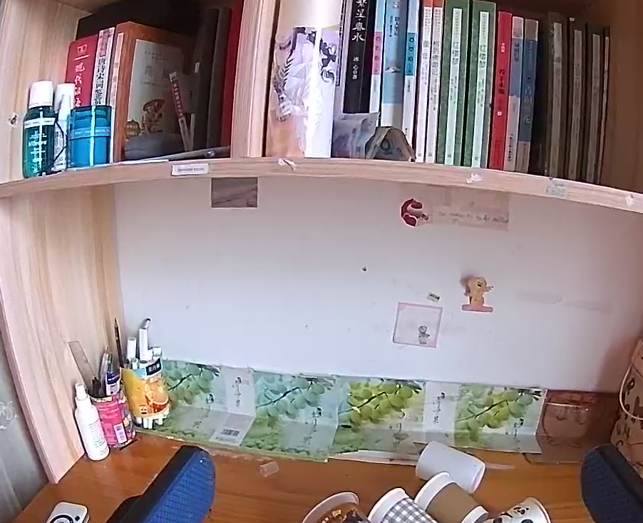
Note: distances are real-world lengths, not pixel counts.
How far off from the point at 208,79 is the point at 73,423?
56.3 cm

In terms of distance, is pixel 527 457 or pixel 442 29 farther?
pixel 527 457

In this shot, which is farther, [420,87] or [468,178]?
[420,87]

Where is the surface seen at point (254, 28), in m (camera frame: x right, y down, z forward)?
(-0.066, -0.210, 0.352)

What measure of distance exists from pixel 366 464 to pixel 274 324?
27.5 cm

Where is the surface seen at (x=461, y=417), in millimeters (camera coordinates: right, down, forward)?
(240, 268, 696)

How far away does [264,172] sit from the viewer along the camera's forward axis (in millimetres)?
376

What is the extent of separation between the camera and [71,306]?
631 millimetres

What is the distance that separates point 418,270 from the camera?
66.4 cm

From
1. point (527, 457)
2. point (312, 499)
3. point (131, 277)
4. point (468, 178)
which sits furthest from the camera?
point (131, 277)

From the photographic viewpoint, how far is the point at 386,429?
0.73 m

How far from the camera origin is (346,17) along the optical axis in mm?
454

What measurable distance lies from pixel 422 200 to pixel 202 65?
1.224 ft

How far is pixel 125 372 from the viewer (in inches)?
26.92

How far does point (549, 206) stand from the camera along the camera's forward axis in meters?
0.60

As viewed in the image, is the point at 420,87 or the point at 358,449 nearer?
the point at 420,87

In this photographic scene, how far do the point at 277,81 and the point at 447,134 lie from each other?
20.2cm

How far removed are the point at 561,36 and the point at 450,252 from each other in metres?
0.36

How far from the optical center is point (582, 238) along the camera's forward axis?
0.60 metres

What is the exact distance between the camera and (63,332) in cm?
60.8

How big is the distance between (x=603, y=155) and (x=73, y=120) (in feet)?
2.18

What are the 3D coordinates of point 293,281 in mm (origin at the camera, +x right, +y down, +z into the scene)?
(-45, 32, 707)

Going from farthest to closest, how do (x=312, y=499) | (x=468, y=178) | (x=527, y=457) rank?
1. (x=527, y=457)
2. (x=312, y=499)
3. (x=468, y=178)
